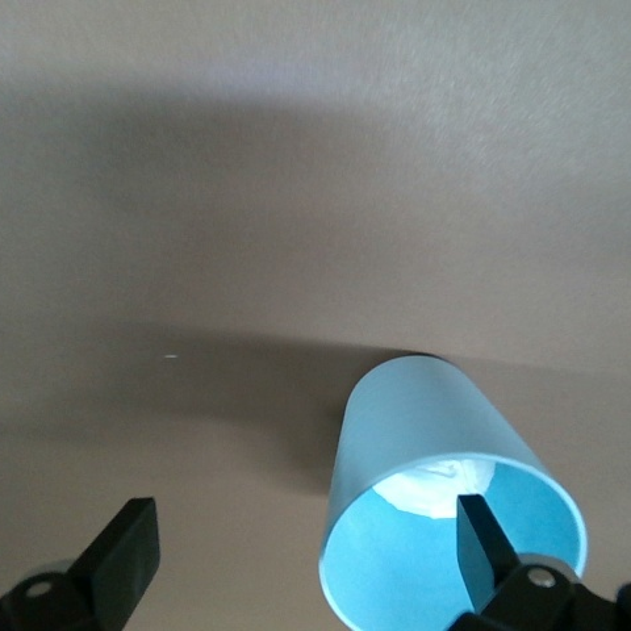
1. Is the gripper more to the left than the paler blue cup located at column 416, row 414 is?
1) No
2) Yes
2) Yes
